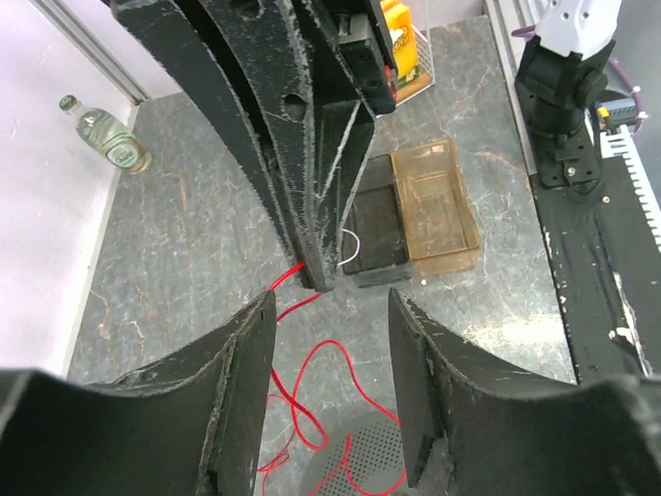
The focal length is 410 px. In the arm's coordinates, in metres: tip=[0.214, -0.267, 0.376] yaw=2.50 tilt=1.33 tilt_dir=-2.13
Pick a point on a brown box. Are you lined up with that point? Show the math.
Brown box: at (441, 233)
Going straight down, the gripper lands at: (438, 397)
Offset right in the image ~ 0.028 m
Offset up in the image ~ 0.206 m
Image right, in the arm's axes = (cos(yaw), sin(yaw)) = (cos(2.50), sin(2.50)) = (-0.801, 0.598)
Image up, in the arm's axes = (-sin(yaw), cos(yaw)) = (-0.598, -0.801)
Move = offset right * image right + offset up * image up = 0.028 * (-0.801, 0.598) + 0.206 * (-0.598, -0.801) = (-0.146, -0.148) m
Goal = tip + move = (0.214, -0.267) + (-0.146, -0.148) = (0.068, -0.415) m
Distance to move = sqrt((-0.146)**2 + (-0.148)**2) = 0.208 m
Lined up (within 0.02 m)? 0.208 >= 0.02, so no
